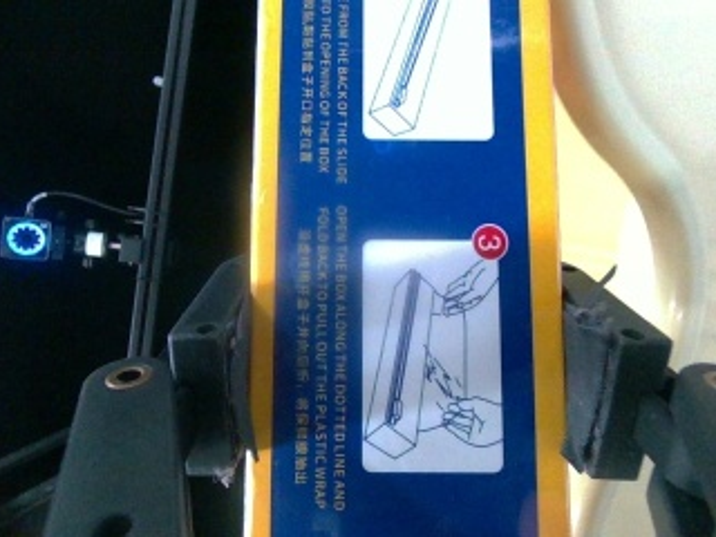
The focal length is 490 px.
lens-to-surface at (417, 428) distance	86 millimeters.
farthest of the surface at (112, 262) and the surface at (694, 258)	The surface at (112, 262).
farther from camera (the surface at (186, 144) vs the surface at (470, 110))	The surface at (186, 144).
